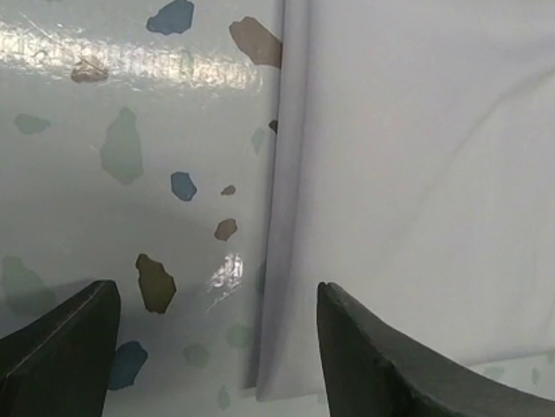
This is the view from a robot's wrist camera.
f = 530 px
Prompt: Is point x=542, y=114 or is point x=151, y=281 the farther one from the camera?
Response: point x=542, y=114

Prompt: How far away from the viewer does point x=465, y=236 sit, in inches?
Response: 9.2 in

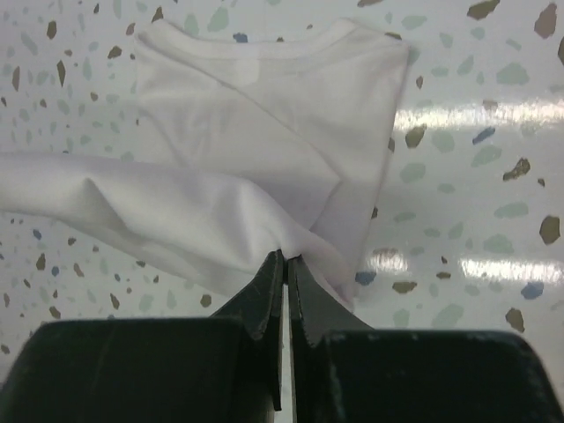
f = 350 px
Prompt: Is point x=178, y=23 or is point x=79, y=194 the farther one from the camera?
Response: point x=178, y=23

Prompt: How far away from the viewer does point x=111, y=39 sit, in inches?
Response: 13.5 in

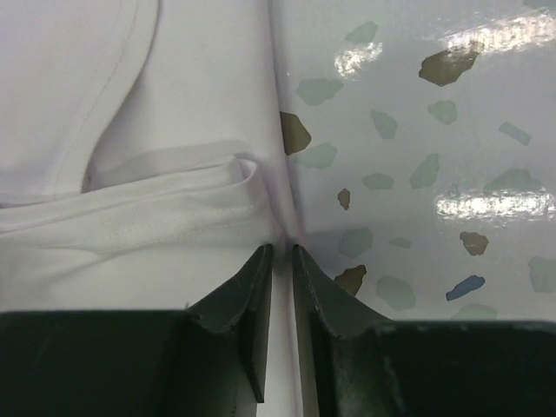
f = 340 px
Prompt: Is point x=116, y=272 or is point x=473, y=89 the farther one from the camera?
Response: point x=116, y=272

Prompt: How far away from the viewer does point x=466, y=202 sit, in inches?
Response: 4.9 in

